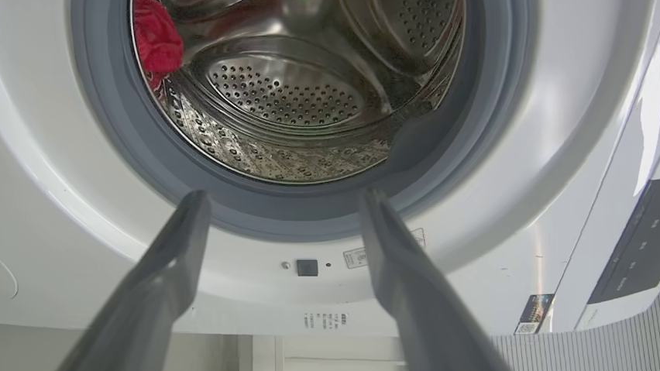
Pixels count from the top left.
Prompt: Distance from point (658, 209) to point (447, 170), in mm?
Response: approximately 191 mm

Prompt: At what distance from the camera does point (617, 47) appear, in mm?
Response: approximately 276 mm

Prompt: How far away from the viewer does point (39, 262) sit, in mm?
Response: approximately 379 mm

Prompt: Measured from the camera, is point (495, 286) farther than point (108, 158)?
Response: yes

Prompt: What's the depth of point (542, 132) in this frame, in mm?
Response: approximately 319 mm

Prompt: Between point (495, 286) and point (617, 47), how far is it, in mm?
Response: approximately 229 mm

